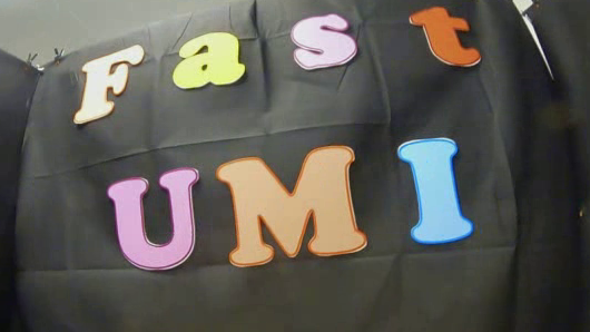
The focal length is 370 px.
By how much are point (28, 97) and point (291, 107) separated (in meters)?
1.068

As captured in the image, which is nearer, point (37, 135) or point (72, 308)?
point (72, 308)

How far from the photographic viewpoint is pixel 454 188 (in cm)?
90.8

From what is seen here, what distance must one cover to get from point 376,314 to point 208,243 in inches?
18.76

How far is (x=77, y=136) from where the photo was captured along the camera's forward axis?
1075mm

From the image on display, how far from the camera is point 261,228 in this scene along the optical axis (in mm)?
910

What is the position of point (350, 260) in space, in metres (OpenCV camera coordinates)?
(0.139, 0.255, 0.869)

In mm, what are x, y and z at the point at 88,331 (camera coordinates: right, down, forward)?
(-621, 518, 861)

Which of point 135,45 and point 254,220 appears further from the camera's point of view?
point 135,45

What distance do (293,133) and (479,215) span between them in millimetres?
542

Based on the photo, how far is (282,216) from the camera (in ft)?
3.006

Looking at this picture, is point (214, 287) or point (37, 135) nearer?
point (214, 287)

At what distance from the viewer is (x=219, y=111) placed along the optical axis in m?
1.031

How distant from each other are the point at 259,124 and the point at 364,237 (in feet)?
1.436

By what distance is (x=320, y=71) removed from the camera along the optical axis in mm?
1049

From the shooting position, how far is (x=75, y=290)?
0.908 m

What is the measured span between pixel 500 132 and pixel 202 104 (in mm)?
849

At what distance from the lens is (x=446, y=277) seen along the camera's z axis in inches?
32.72

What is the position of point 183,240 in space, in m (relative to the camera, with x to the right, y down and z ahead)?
(-0.294, 0.212, 0.918)

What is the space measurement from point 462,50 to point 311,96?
1.734 feet

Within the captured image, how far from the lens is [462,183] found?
0.912 m
